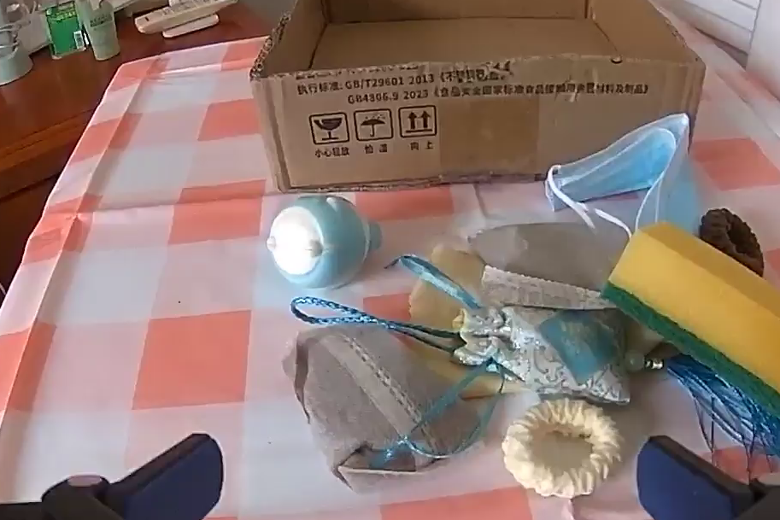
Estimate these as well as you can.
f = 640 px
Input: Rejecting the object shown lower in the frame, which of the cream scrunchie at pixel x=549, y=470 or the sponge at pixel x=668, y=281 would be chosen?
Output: the sponge
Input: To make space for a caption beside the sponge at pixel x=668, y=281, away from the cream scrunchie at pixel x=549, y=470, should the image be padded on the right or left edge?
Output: right
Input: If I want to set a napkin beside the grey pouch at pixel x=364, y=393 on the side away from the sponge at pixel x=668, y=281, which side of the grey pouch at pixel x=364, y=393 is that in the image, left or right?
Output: left
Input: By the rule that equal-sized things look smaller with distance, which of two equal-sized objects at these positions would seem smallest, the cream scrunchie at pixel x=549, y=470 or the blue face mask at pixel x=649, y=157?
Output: the blue face mask
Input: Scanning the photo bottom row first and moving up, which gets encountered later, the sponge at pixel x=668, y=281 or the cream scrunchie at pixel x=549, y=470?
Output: the sponge
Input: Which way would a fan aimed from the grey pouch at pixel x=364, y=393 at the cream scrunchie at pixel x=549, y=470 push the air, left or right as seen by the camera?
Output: right
